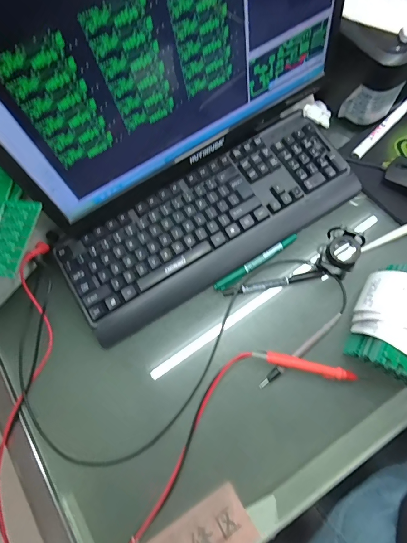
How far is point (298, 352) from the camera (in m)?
0.409
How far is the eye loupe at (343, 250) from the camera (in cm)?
43.5
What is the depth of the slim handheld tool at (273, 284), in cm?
45.4
